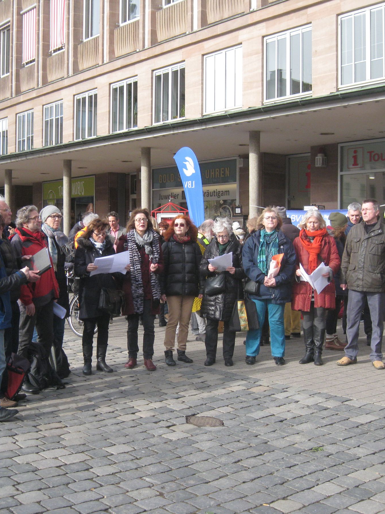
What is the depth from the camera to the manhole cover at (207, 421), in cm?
553.9
